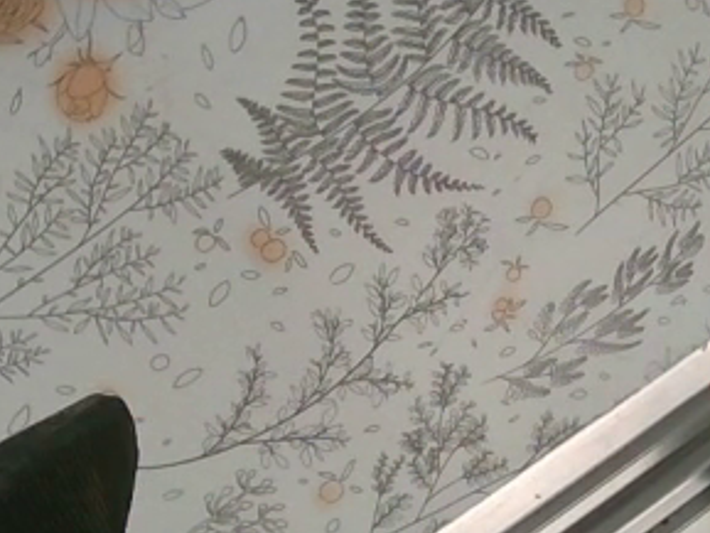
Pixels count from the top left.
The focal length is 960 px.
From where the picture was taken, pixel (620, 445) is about 39.4 cm away.
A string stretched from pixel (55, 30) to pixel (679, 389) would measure 27.9 cm.
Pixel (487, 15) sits 36.4 cm from the camera.
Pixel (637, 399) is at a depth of 39.3 cm.
